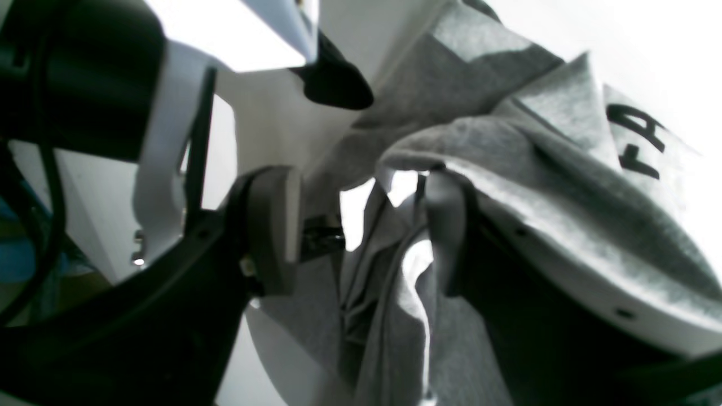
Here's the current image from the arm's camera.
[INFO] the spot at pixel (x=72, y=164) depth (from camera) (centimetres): 23.0
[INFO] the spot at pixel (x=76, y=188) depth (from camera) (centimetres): 22.8
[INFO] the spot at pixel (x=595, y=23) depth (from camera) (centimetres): 21.1
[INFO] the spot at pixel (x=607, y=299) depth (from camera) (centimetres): 5.5
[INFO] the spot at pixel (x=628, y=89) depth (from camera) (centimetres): 20.4
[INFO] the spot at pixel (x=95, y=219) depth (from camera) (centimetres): 22.4
